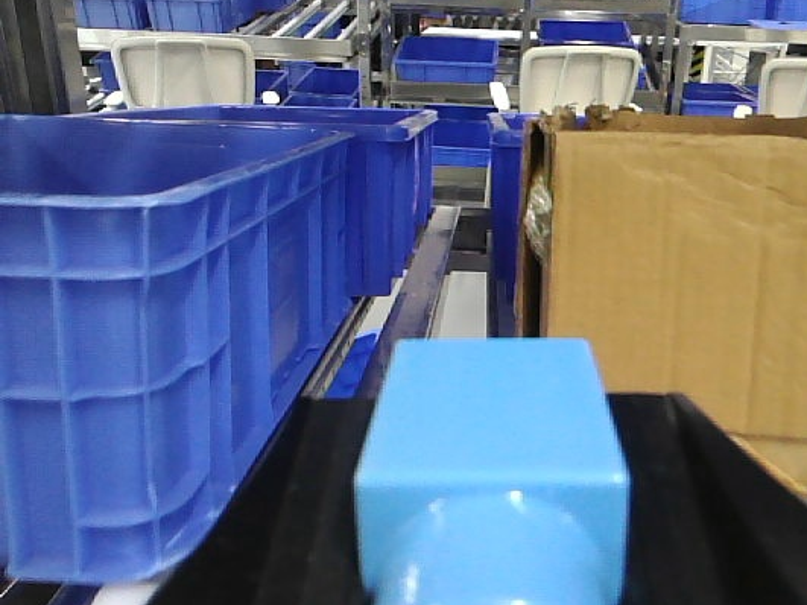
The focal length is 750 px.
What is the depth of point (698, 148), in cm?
37.6
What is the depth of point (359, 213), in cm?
70.4
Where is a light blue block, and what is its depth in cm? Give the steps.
Location: (491, 482)
Edges: (356, 487), (628, 487)
Apparent size = 628 - 356 = 272 px
Real size ~ 2.9 cm
Distance = focal length * real size / apparent size = 750 * 2.9 / 272 = 8.0 cm
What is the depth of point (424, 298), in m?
0.668
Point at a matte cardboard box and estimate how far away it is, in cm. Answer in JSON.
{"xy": [771, 269], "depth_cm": 38.2}
